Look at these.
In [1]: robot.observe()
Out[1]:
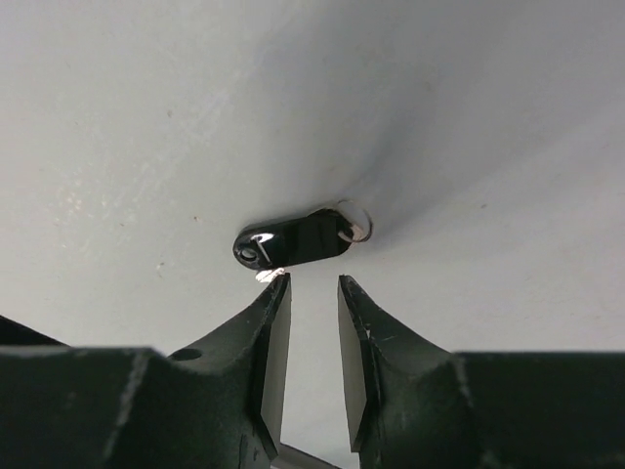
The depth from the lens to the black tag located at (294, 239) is 5.8 inches.
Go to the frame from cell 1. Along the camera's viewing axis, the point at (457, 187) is 5.4 inches out.
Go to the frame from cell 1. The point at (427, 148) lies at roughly 5.0 inches from the camera.
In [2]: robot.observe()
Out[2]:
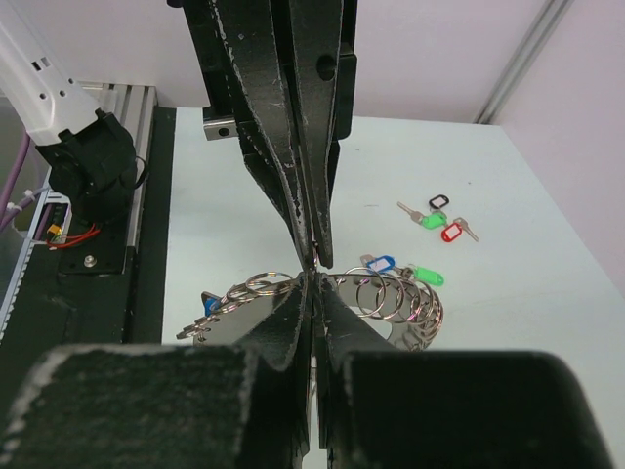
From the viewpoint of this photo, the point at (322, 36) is 5.8 inches away.
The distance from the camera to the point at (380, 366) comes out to 1.3 inches.
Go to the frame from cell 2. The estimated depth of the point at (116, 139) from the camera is 17.0 inches.
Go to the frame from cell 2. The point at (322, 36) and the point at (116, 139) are 14.4 inches apart.
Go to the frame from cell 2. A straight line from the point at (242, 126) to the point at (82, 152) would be 11.7 inches long.
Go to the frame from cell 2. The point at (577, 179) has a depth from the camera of 27.0 inches.
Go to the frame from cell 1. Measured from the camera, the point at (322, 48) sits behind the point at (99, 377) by 3.0 inches.
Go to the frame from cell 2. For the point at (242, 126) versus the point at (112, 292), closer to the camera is the point at (242, 126).
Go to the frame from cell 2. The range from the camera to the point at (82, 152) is 15.7 inches.
